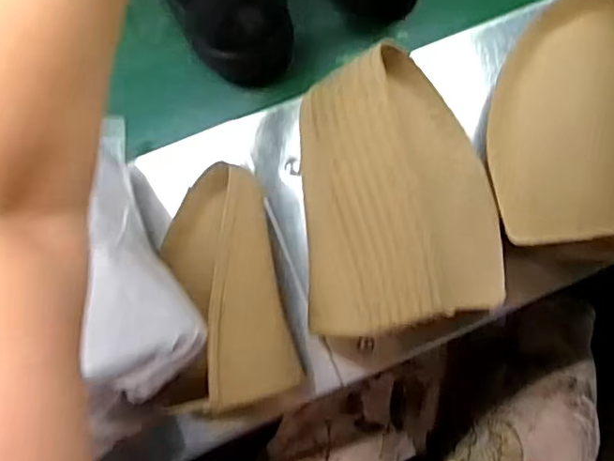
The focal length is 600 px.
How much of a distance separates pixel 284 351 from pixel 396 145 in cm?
17.1

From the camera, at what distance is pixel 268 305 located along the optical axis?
0.436 m

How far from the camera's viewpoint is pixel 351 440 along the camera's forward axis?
2.024 feet

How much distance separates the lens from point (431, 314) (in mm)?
370

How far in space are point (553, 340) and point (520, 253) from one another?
0.851ft

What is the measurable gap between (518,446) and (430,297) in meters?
0.365

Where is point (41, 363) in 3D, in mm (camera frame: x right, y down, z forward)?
(-92, 47, 231)

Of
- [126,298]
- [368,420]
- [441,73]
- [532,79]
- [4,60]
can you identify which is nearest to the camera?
[4,60]

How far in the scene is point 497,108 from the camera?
0.463m

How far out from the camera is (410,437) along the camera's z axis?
642 mm

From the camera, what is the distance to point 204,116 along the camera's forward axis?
54.2cm

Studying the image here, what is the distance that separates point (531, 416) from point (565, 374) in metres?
0.066

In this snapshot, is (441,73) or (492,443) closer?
(441,73)

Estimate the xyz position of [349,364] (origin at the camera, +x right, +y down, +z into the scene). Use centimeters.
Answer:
(3.6, 10.7, 48.3)

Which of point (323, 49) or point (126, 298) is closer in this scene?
point (126, 298)

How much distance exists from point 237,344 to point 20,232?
0.200 metres

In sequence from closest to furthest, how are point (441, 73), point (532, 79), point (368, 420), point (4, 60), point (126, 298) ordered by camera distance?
point (4, 60)
point (126, 298)
point (532, 79)
point (441, 73)
point (368, 420)

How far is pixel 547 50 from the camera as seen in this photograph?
17.19 inches

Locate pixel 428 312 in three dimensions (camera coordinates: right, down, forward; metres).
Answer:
(0.078, 0.051, 0.370)

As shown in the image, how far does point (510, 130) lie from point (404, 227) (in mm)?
147

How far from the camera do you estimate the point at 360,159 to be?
39.0 centimetres

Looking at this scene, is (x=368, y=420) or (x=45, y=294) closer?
(x=45, y=294)

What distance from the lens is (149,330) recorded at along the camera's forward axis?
38.1 centimetres
